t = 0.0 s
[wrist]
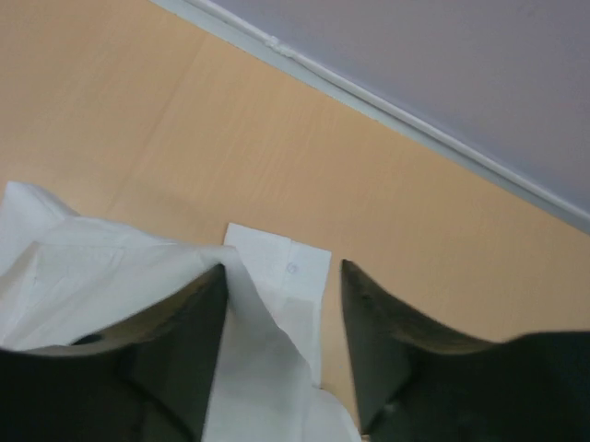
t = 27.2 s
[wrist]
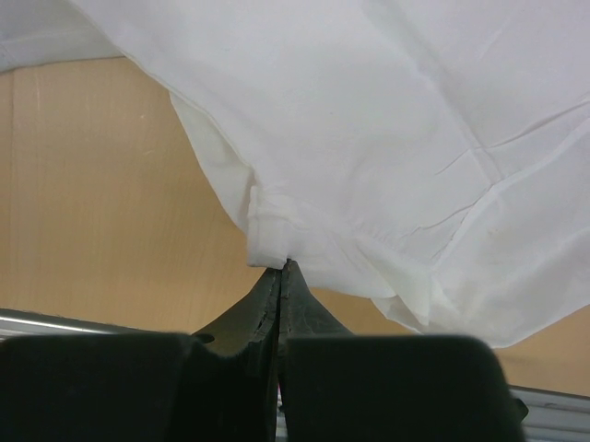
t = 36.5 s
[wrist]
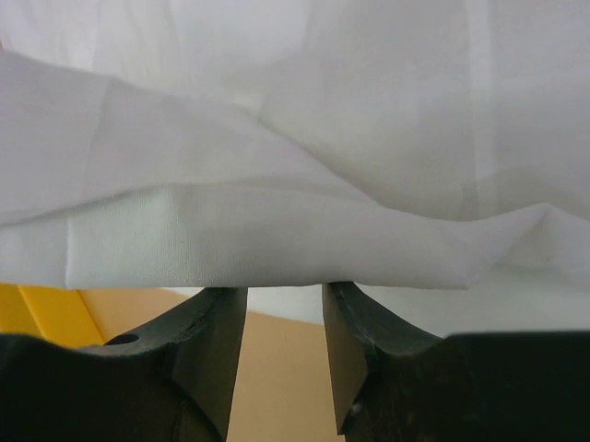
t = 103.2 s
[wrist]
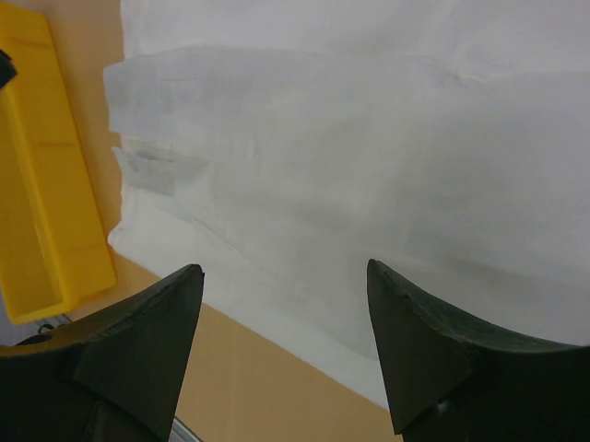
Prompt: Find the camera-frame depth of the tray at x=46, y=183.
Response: approximately 387 millimeters

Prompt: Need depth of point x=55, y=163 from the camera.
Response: approximately 398 millimeters

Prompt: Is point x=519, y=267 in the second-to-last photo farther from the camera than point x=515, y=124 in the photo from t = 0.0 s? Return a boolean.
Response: false

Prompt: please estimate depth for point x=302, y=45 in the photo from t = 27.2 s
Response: approximately 162 millimeters

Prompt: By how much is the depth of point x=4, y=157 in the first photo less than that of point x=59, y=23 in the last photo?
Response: 114 millimeters

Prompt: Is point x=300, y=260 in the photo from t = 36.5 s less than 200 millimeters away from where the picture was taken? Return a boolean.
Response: true

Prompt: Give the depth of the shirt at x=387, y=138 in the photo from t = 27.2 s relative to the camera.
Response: approximately 186 millimeters

